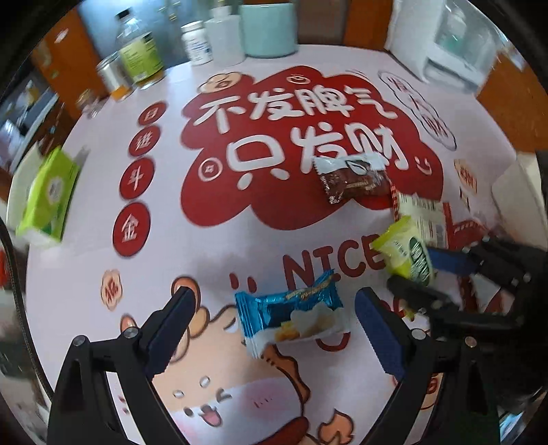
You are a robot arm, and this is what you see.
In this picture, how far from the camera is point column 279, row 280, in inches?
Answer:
6.4 in
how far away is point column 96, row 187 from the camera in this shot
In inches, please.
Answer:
8.2 in
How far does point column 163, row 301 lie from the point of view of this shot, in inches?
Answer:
6.2 in
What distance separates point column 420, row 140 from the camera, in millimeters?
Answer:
216 mm
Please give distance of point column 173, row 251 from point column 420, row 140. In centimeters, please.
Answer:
32.8 cm
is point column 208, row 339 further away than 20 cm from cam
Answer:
No
